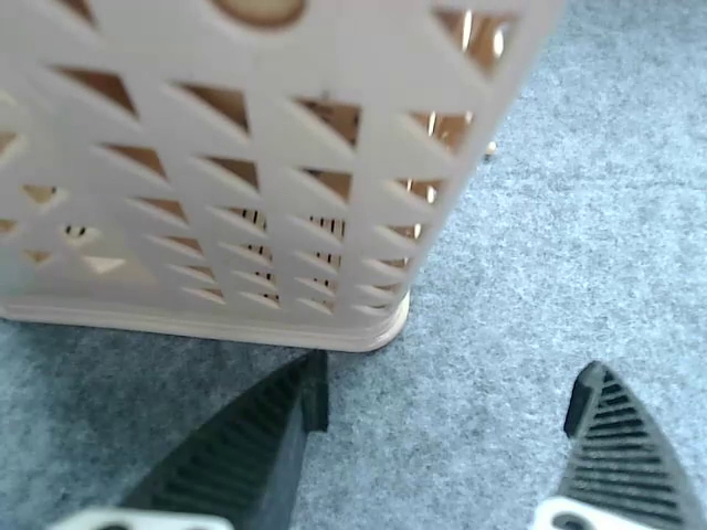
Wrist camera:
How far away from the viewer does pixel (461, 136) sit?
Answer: 7.9 cm
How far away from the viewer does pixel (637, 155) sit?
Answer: 22.4 cm
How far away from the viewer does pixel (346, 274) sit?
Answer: 12.5 cm
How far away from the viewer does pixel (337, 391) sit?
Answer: 16.8 cm
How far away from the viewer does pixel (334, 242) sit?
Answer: 11.0 cm
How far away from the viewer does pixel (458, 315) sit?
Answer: 18.4 cm
